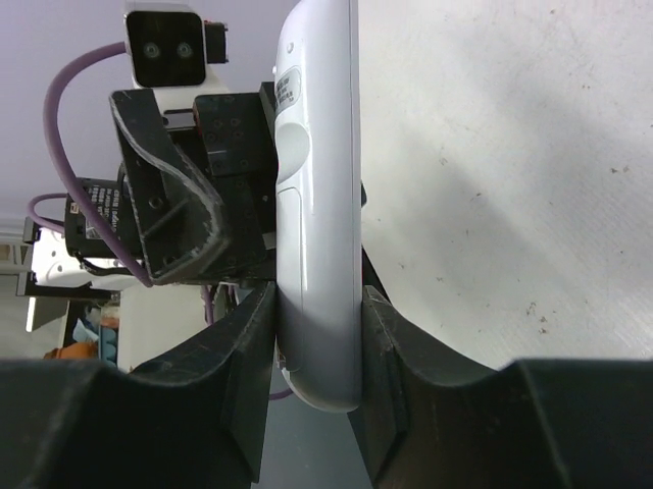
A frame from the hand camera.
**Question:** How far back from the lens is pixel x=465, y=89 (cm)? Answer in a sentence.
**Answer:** From where the picture was taken, pixel x=465, y=89 is about 34.1 cm away.

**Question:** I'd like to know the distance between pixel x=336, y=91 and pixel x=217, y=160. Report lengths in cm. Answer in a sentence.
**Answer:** Measured point to point, pixel x=336, y=91 and pixel x=217, y=160 are 10.3 cm apart.

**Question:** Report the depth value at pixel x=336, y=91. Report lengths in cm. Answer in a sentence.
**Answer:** Relative to the camera, pixel x=336, y=91 sits at a depth of 12.9 cm.

